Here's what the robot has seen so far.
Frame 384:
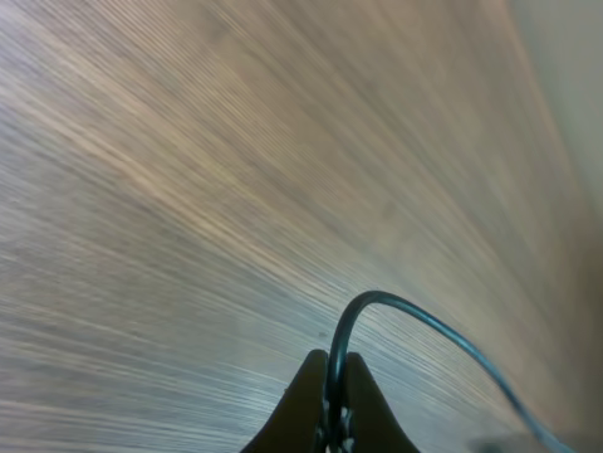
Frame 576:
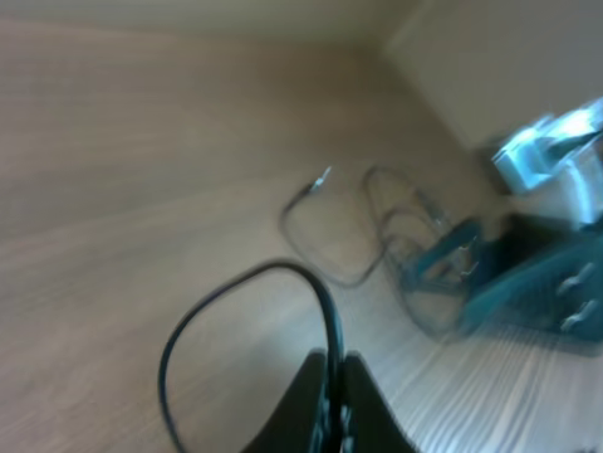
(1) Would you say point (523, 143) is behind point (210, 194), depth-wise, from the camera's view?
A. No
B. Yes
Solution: A
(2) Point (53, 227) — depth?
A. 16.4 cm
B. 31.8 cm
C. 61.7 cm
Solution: B
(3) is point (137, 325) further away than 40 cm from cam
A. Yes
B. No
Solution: B
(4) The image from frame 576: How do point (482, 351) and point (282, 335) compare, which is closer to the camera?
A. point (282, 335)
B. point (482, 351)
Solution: A
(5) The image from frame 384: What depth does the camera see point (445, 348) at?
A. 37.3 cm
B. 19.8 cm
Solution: A
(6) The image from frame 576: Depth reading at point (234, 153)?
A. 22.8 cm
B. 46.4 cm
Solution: B
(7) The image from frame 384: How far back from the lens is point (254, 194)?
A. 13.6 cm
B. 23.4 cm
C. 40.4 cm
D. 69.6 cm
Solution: B
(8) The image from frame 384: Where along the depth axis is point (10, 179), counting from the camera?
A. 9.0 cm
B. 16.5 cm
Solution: B
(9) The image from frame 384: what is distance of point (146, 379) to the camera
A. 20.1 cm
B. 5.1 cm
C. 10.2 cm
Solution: A
